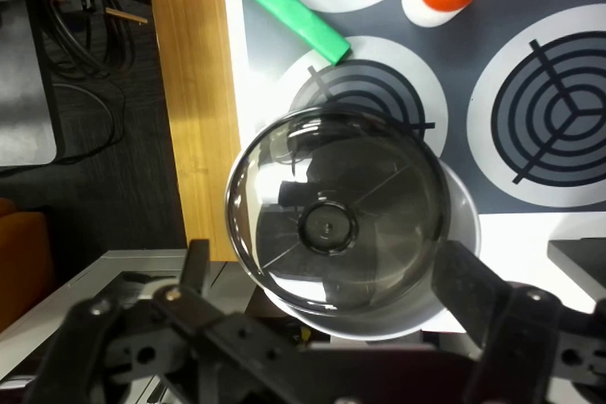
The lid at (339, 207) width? Close to 117 millimeters.
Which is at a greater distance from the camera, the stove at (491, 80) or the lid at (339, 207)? The more distant is the stove.
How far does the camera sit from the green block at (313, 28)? About 237 millimeters from the camera.
